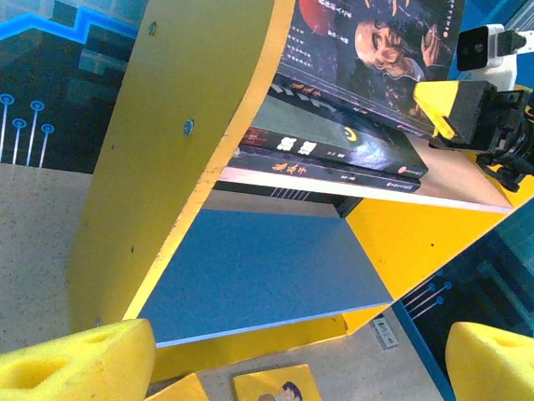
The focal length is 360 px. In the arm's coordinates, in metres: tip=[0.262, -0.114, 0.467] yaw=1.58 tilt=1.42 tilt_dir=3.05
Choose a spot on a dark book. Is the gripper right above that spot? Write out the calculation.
Dark book: pixel (363, 42)
Going straight down, the gripper lands: below the image
Offset right in the image ~ 0.039 m
Offset up in the image ~ 0.270 m
Image right, in the arm's axes = (cos(yaw), sin(yaw)) = (cos(1.58), sin(1.58)) = (-0.009, 1.000)
Image up, in the arm's axes = (-sin(yaw), cos(yaw)) = (-1.000, -0.009)
Move = offset right * image right + offset up * image up = 0.039 * (-0.009, 1.000) + 0.270 * (-1.000, -0.009) = (-0.270, 0.037) m
Goal = tip + move = (0.262, -0.114) + (-0.270, 0.037) = (-0.008, -0.077) m
Distance to move = sqrt((-0.270)**2 + 0.037**2) = 0.273 m
Lined up (within 0.02 m)? 0.273 >= 0.02, so no
